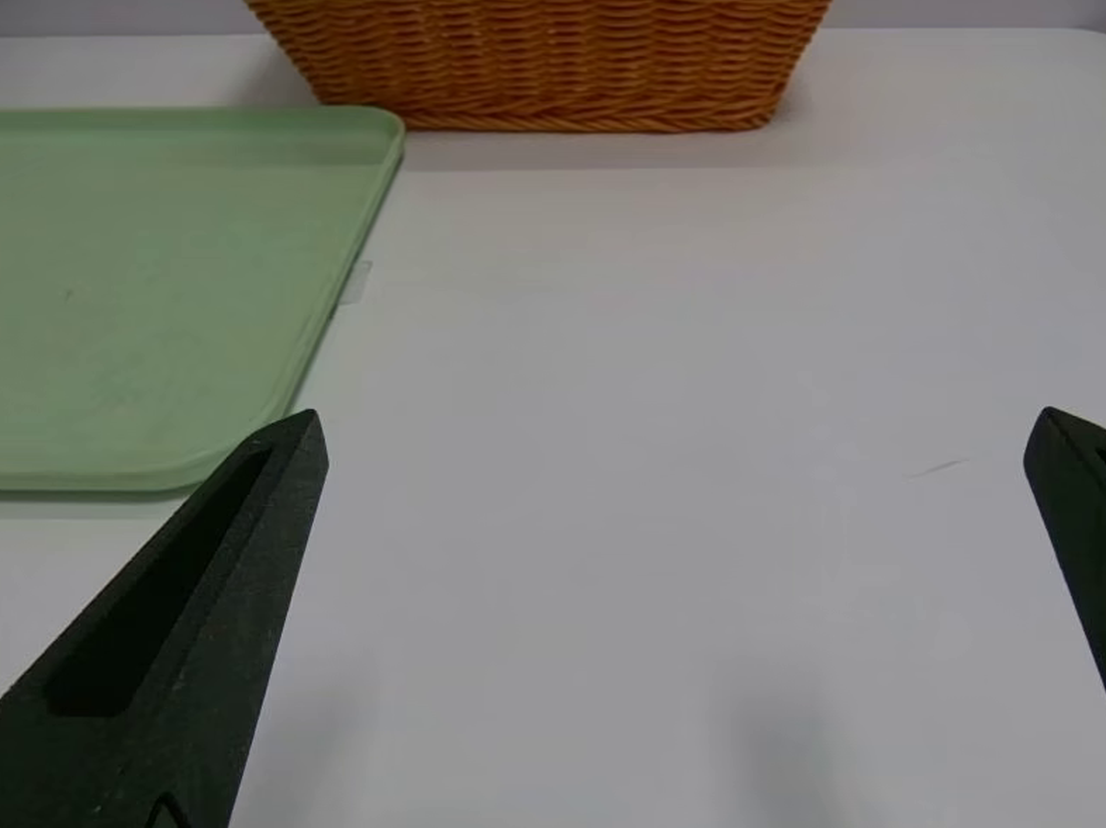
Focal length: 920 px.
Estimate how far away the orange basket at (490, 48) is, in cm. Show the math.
Physical size ≈ 23.9 cm
Edge pixels: (283, 49), (802, 49)
Size in the image = 802 − 283 = 519 px
Depth = focal length × physical size ÷ size in the image = 920 × 23.9 ÷ 519 = 42.4 cm
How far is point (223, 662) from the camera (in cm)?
8.7
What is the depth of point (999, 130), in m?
0.43
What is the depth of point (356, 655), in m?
0.22
